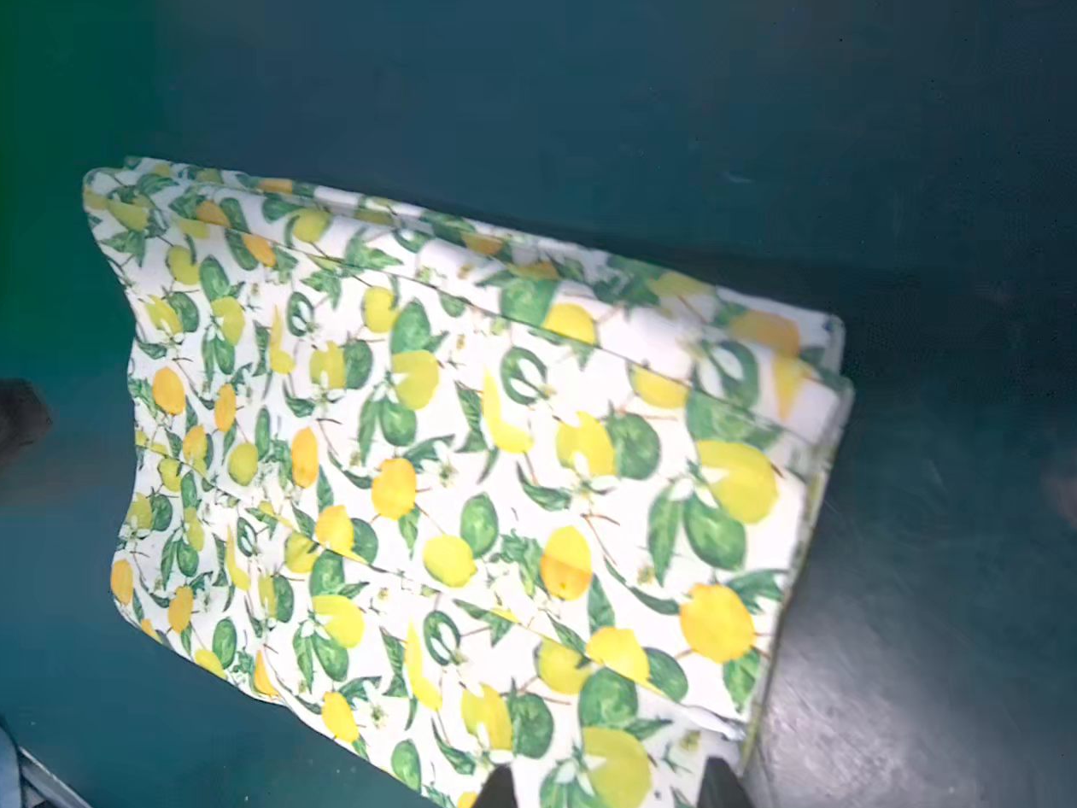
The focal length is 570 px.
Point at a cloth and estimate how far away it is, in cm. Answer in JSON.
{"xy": [487, 447], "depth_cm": 19.4}
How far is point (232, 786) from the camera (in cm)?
34.2
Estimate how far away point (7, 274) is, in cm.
39.3
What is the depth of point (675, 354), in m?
0.156
